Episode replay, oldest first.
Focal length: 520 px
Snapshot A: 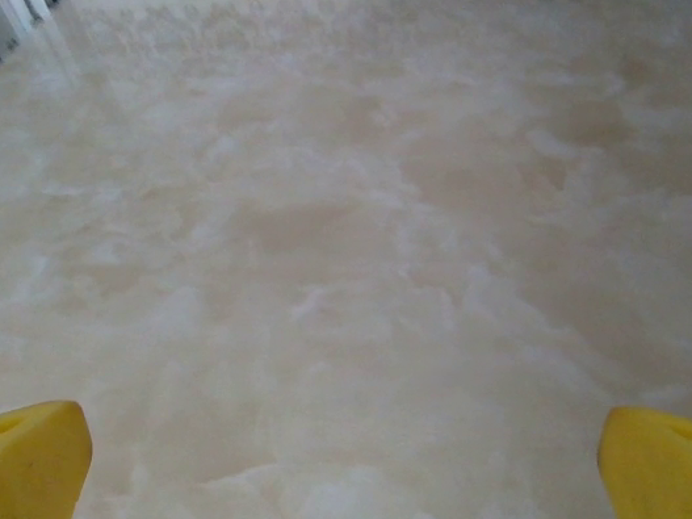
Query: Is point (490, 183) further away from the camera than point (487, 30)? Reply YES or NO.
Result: NO
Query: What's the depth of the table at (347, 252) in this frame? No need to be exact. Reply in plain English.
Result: That's 8 inches.
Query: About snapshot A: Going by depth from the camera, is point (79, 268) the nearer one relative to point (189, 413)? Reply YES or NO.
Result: NO
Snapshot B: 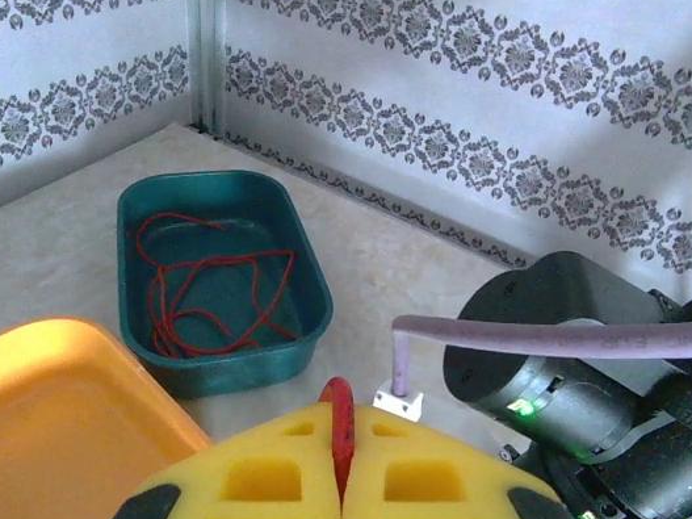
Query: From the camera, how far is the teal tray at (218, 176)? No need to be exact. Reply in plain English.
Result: Approximately 21 inches.
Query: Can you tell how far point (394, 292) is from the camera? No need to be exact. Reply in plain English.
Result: About 21 inches.
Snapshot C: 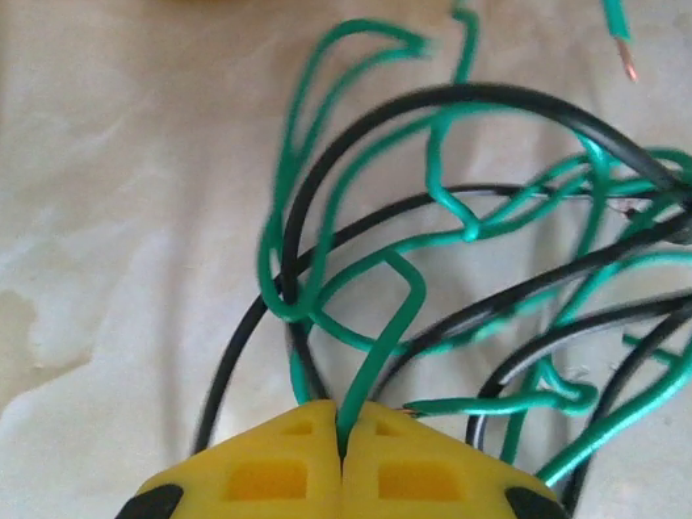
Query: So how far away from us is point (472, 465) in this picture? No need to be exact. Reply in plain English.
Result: Maybe 3 inches.
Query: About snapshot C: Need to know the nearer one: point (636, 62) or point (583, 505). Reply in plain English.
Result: Looks like point (583, 505).
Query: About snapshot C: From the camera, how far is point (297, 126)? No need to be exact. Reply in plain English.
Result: Approximately 5 inches.
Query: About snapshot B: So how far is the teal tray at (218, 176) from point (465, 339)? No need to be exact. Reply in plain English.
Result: 17 inches or so.
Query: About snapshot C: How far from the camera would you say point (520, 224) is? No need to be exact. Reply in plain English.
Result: Roughly 5 inches from the viewpoint.
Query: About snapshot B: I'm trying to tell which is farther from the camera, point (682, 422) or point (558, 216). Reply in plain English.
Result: Looks like point (558, 216).
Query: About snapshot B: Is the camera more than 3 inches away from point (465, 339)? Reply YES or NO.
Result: YES
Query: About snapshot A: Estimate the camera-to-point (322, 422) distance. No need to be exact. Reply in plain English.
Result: That's 6 inches.
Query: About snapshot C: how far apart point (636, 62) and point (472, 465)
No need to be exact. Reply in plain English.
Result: I get 5 inches.
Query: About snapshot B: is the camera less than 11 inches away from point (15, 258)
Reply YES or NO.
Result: NO
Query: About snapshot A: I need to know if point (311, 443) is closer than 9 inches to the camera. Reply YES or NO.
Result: YES
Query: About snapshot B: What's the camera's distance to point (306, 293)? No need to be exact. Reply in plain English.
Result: Close to 19 inches.
